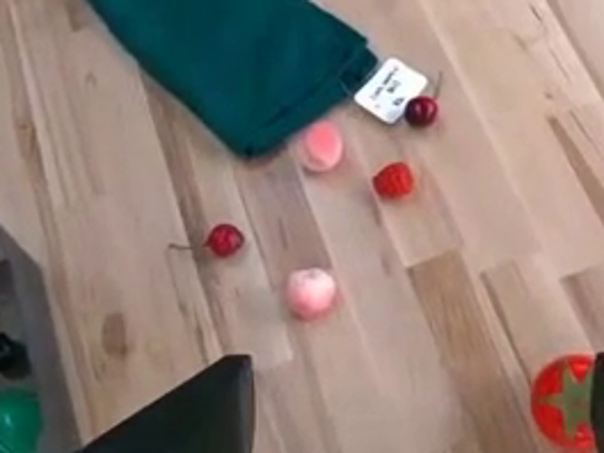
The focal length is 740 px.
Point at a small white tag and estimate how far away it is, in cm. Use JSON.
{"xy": [396, 83], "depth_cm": 54.5}
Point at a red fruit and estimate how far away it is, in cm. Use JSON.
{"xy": [396, 177], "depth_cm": 50.4}
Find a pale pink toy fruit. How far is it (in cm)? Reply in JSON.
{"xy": [310, 282], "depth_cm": 47.8}
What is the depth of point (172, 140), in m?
0.552
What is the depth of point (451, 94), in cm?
54.5
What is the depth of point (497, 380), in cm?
46.5
